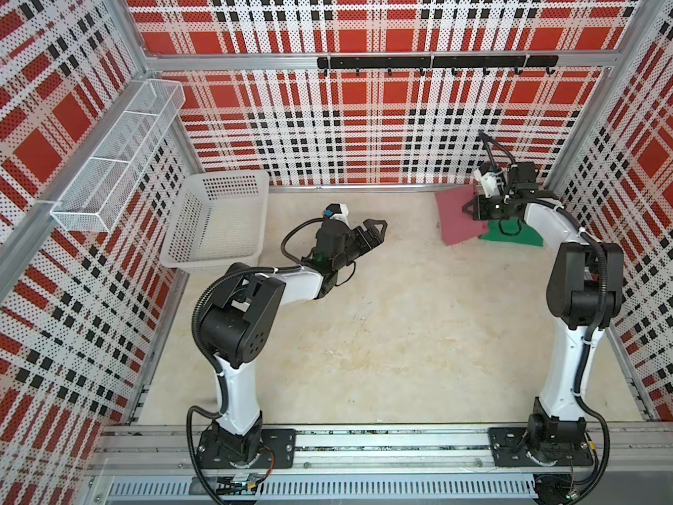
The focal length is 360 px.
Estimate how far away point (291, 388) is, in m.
0.838
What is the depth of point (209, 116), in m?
1.060
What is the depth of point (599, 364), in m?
0.871
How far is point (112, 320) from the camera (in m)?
0.810
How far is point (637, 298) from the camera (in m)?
0.890
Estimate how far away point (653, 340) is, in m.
0.841
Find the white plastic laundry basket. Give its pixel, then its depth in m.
(218, 218), 1.159 m
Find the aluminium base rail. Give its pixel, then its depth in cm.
(174, 448), 76.4 cm
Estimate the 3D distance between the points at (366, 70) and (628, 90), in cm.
66.5
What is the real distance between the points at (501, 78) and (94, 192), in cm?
99.5
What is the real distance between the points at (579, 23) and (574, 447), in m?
0.921
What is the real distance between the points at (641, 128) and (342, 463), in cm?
102.0
